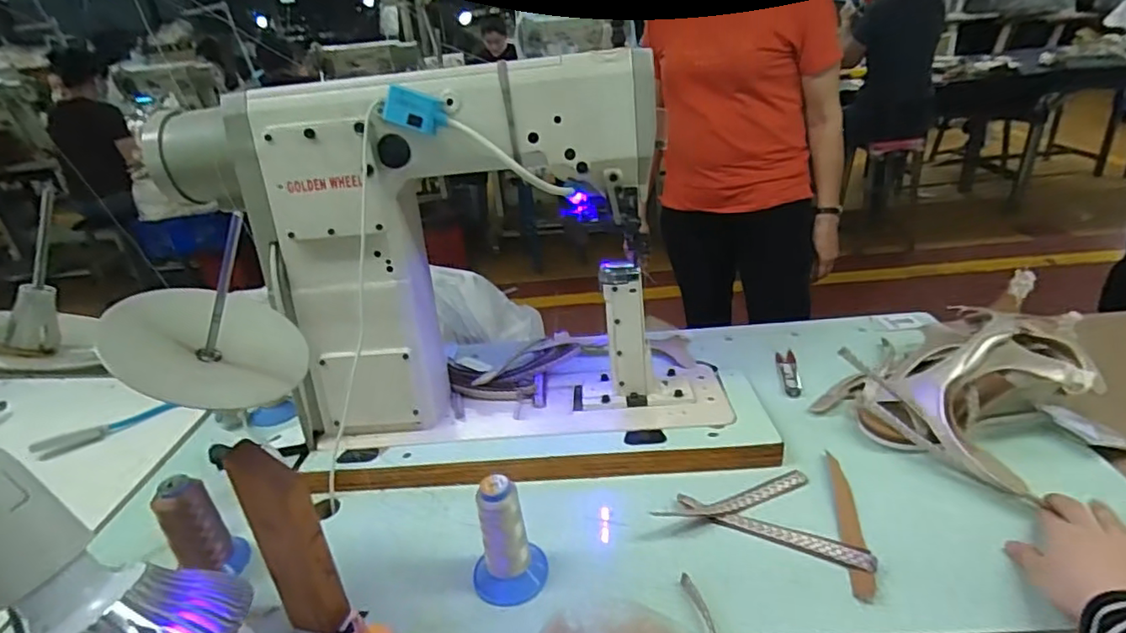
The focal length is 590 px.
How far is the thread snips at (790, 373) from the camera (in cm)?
80.4
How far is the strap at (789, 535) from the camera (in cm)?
56.3
